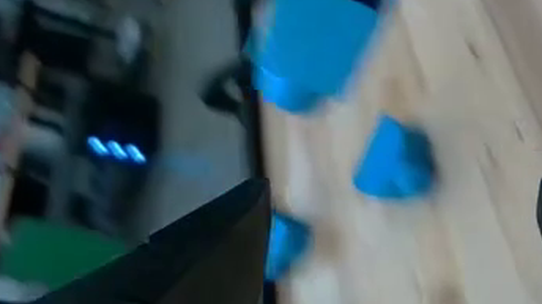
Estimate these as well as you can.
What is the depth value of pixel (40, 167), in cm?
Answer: 357.5
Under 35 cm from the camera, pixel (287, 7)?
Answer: Yep
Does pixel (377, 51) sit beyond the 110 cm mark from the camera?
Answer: Nope
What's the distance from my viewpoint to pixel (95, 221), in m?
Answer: 3.750
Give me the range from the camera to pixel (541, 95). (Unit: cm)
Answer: 31.2
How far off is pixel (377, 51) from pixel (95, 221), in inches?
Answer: 140.0
